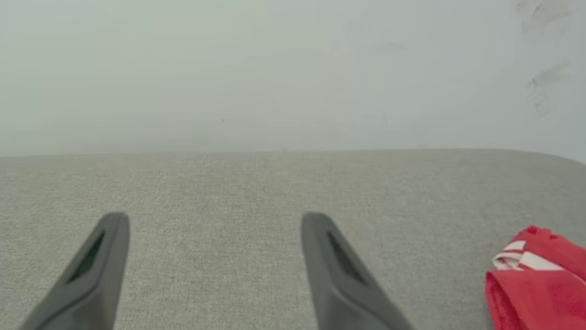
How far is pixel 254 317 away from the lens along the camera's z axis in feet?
0.903

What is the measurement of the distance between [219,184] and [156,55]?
0.284 m

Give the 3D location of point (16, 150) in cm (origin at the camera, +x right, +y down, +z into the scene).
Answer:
(-46.5, -2.9, 66.4)

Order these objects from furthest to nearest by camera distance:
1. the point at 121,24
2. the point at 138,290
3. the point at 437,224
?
1. the point at 121,24
2. the point at 437,224
3. the point at 138,290

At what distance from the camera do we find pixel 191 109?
650 mm

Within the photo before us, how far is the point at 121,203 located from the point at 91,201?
0.031 meters

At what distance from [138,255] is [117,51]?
0.390 m

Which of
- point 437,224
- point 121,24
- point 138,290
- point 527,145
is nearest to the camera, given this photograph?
point 138,290

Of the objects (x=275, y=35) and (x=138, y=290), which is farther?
(x=275, y=35)

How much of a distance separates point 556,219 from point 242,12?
425mm

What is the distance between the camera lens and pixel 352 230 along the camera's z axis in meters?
0.361

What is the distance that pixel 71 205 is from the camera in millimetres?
382

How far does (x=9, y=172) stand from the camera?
44.8cm

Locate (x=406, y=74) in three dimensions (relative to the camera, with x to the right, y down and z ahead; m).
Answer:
(0.151, -0.123, 0.642)

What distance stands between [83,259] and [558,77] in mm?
707

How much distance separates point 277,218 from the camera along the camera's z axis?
373 millimetres

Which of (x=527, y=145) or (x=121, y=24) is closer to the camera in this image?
(x=121, y=24)

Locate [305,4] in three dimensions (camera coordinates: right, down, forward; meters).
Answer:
(0.013, -0.208, 0.593)

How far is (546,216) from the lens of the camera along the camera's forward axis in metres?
0.399

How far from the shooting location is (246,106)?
653mm

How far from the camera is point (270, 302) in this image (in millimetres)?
287

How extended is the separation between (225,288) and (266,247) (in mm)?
54

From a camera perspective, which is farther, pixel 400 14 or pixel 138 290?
pixel 400 14
